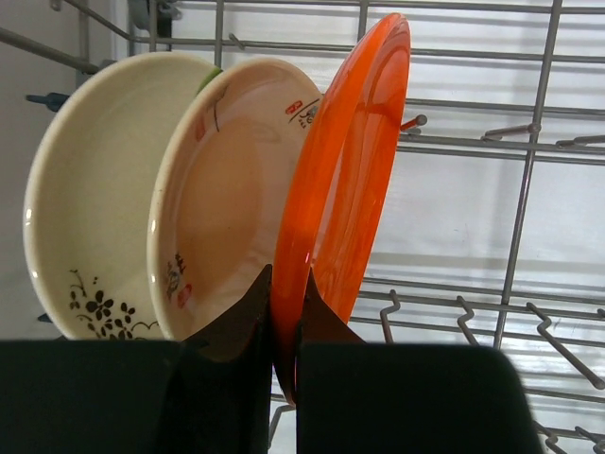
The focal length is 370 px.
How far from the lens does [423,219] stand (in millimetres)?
260

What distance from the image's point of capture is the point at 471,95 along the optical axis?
24.5cm

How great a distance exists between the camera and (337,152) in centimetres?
9.6

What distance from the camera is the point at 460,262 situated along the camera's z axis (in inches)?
10.39

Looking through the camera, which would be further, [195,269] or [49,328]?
[49,328]

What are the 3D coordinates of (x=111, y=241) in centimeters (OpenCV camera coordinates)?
(-8.4, 0.5, 16.2)

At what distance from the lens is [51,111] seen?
6.65 inches

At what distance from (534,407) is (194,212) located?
0.291 metres

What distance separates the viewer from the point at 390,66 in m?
0.176

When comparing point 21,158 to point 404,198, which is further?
point 404,198

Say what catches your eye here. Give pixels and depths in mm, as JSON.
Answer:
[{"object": "dish rack", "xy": [529, 150], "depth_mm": 246}, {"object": "orange-red plate", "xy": [350, 179], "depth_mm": 192}]

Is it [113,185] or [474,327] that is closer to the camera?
[113,185]

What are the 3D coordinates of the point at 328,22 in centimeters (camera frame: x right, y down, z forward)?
(1.7, -13.6, 24.2)

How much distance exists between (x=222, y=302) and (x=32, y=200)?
8.4cm

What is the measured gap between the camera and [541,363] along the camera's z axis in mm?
273

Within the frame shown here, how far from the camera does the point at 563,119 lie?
0.800 ft

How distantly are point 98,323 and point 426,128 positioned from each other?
223mm

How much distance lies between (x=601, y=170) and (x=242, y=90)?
9.72 inches
